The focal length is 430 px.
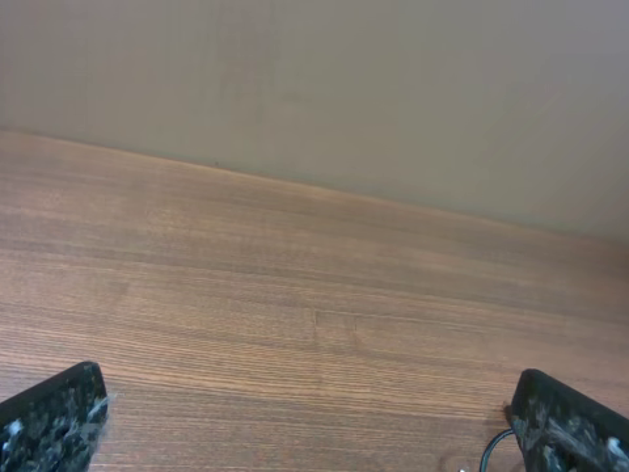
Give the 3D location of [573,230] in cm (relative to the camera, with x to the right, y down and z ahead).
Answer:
(44.6, -1.0, 72.6)

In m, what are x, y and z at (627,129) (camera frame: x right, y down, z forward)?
(0.475, -0.162, 0.638)

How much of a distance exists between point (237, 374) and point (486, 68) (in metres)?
0.516

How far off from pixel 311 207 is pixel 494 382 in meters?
0.310

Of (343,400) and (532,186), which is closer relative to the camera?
(343,400)

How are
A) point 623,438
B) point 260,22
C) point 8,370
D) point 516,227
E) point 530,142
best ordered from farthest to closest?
point 516,227, point 530,142, point 260,22, point 8,370, point 623,438

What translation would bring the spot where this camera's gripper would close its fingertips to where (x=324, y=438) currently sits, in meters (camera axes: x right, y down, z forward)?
(0.007, 0.101, 0.187)

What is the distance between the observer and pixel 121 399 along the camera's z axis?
27.2cm

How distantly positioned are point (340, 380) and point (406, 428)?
2.31 inches

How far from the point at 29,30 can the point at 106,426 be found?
0.499 m

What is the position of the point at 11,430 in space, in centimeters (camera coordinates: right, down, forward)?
(-4.8, 3.1, 6.6)

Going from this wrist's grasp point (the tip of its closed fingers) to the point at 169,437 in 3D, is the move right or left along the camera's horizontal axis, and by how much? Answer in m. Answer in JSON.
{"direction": "left", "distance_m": 0.088}

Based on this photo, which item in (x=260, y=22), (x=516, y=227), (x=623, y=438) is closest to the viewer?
(x=623, y=438)

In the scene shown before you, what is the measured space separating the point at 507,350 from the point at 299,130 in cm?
38.7

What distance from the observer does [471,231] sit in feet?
2.054

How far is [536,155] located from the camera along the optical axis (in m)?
0.650

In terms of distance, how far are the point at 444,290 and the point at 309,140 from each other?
28.6cm

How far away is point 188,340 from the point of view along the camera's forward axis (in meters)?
0.327

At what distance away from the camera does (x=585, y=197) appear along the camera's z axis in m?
0.694

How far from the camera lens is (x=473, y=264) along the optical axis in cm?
54.3

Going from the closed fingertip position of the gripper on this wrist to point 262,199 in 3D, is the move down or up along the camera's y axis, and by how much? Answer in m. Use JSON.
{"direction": "up", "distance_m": 0.081}

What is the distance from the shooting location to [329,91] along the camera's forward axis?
1.901 feet

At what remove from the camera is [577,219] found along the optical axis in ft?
2.348

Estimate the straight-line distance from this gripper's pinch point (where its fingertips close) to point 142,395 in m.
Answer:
0.226

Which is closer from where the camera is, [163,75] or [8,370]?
[8,370]

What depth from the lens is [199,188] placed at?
547 millimetres

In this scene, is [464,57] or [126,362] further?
[464,57]
